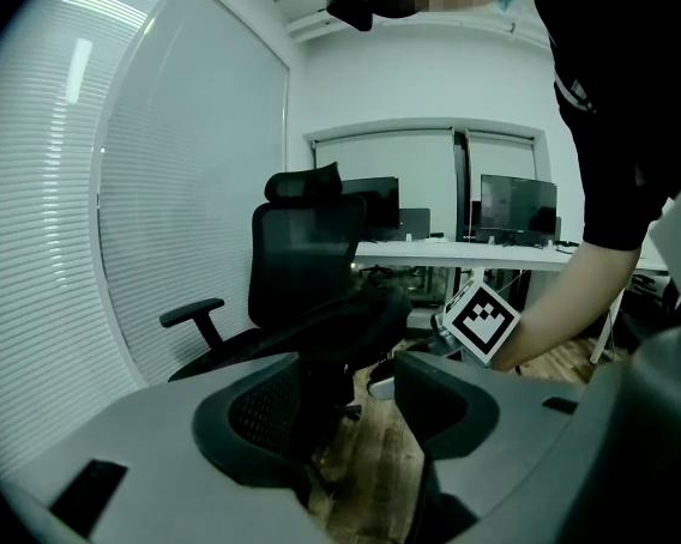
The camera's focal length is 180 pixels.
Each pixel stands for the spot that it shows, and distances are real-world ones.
The spot at (210,289) and the spot at (259,273) sit about 32.0 cm from each other.
The spot at (285,273) is at a depth of 72.5 cm.
The z-distance from the camera to the spot at (398,124) is 130.3 cm.
The spot at (259,273) lies at roughly 75.7 cm from the camera.
